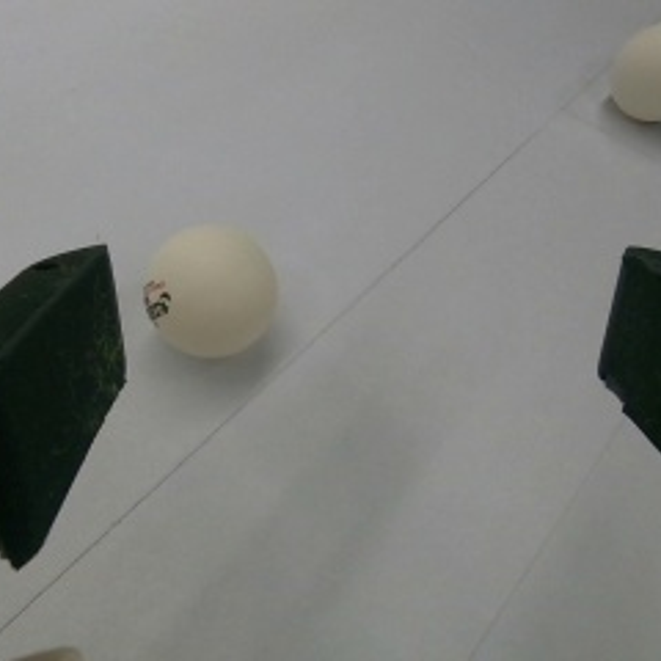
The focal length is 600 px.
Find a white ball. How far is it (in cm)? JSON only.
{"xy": [210, 293], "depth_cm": 16.6}
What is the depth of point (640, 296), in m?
0.091
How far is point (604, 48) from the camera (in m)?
0.307
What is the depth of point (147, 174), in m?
0.233
